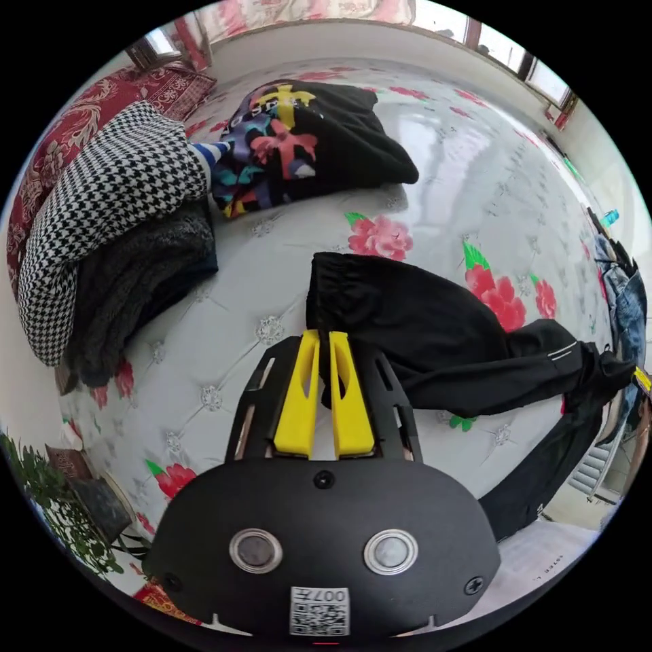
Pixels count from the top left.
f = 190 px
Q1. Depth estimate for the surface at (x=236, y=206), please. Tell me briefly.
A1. Around 0.230 m.

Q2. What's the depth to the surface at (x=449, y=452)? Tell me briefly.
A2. Depth: 0.196 m.

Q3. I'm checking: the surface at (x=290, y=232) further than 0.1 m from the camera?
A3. yes

